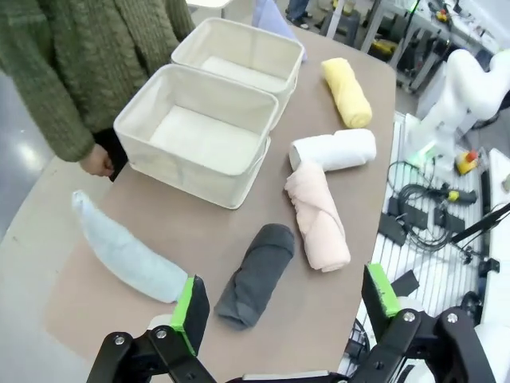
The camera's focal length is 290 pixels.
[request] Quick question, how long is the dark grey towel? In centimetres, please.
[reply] roughly 20.3 centimeters
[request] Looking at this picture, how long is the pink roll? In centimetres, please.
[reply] roughly 22.1 centimeters
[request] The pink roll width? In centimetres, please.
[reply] roughly 8.2 centimeters
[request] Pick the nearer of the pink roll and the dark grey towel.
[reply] the dark grey towel
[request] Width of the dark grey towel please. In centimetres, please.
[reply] roughly 7.0 centimeters
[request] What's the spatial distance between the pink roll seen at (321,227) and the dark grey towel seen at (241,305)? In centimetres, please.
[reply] roughly 20.7 centimeters
